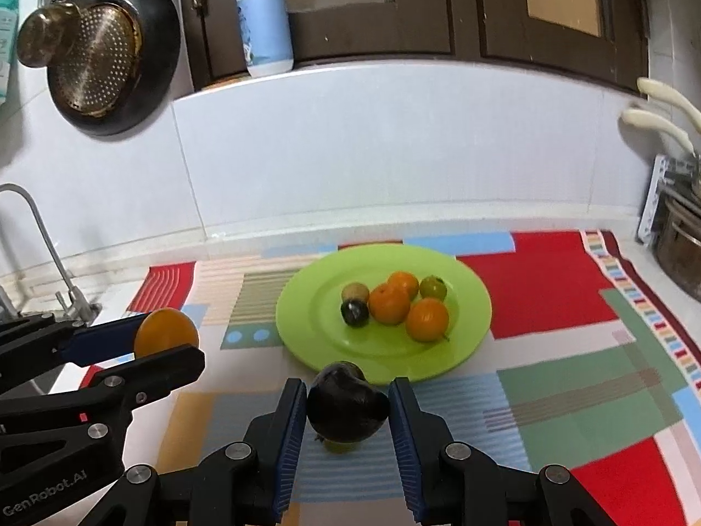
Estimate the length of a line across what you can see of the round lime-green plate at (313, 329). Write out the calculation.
Actual size: about 21.4 cm
Opposite edges: (276, 314), (491, 314)
Size in pixels = 491 - 276 = 215 px
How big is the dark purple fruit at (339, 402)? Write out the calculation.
Actual size: about 2.9 cm
Opposite edges: (315, 378), (371, 434)
Size in pixels = sqrt((371 - 315)^2 + (434 - 378)^2) = 79 px
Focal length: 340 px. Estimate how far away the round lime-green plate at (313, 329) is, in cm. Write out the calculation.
Distance = focal length * actual size / size in pixels = 340 * 21.4 / 215 = 33.8 cm
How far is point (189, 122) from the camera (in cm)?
35.3
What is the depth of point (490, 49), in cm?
34.9
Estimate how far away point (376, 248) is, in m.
0.42
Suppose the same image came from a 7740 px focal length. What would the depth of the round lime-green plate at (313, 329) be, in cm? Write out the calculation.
Distance = focal length * actual size / size in pixels = 7740 * 21.4 / 215 = 770.4 cm
